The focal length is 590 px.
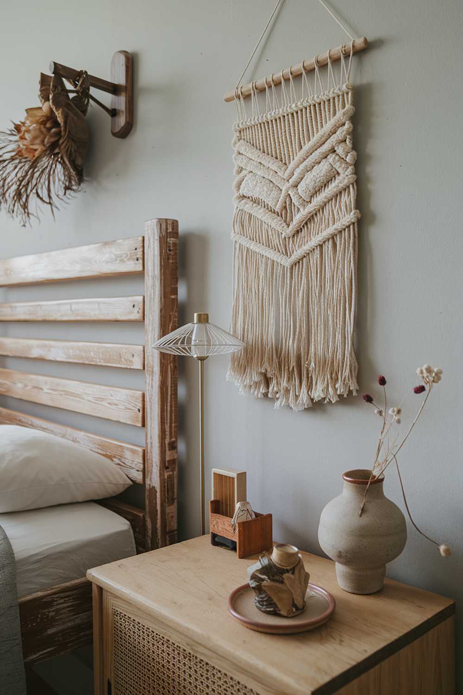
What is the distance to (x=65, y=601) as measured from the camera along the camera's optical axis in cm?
150

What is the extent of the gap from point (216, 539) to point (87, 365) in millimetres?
984

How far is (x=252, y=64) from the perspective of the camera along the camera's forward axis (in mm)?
1584

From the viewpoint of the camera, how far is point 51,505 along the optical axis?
175cm

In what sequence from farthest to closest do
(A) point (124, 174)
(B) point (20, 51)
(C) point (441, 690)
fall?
(B) point (20, 51), (A) point (124, 174), (C) point (441, 690)

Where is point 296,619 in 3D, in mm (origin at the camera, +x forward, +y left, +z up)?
(1064, -117, -491)

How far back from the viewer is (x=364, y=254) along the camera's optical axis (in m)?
1.34

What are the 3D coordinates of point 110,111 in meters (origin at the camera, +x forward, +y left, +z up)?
(1.99, 0.41, 0.79)

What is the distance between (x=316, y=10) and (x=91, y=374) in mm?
1402

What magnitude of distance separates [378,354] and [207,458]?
66cm

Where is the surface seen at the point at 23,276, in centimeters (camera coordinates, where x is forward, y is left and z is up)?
(242, 85, 29)

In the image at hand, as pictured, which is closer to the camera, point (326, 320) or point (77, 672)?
point (326, 320)

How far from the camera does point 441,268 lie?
1.20 m

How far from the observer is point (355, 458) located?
4.50ft

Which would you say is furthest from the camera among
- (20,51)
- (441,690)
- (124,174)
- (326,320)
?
(20,51)

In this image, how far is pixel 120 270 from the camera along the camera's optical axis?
74.8 inches

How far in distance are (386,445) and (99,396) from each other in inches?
42.3

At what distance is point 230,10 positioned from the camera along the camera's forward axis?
1.64m

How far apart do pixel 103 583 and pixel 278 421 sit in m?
0.57

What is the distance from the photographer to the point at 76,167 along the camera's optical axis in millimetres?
2119

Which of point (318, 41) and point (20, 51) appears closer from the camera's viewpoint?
point (318, 41)

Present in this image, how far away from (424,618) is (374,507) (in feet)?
0.69

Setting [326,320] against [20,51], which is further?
[20,51]
